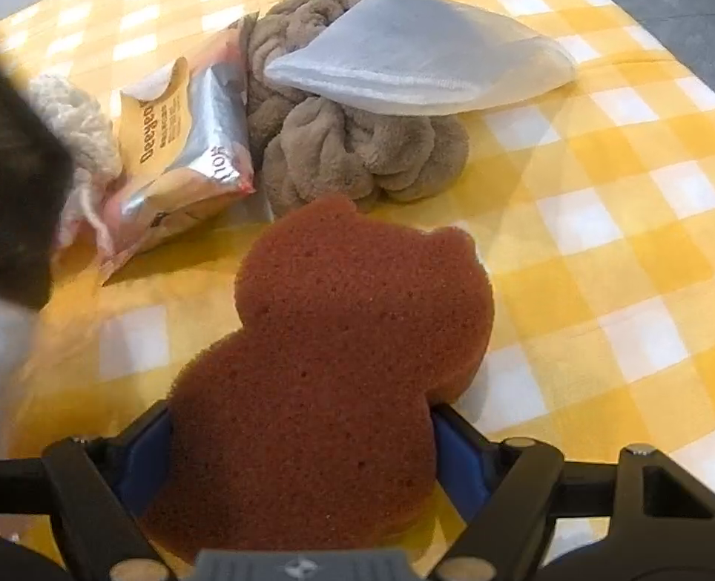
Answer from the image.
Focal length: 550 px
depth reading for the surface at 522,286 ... 20 centimetres
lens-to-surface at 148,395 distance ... 19 centimetres
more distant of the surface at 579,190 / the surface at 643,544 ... the surface at 579,190
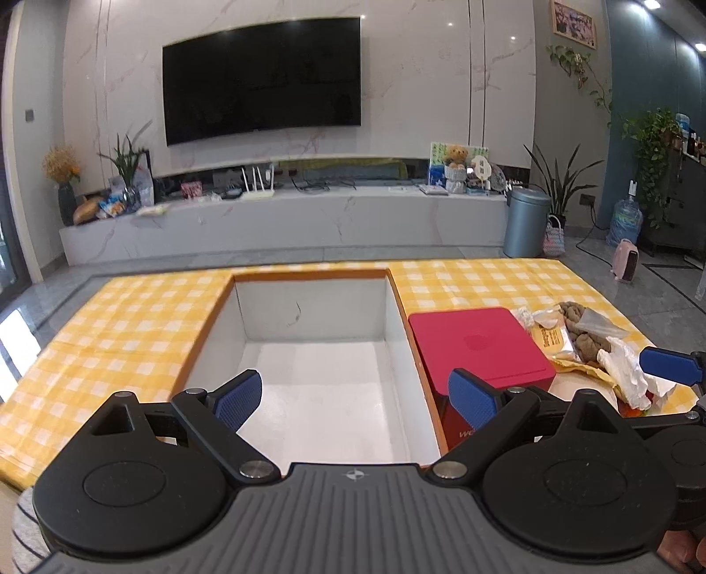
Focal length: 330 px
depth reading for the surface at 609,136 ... 179 centimetres
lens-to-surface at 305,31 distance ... 142 centimetres
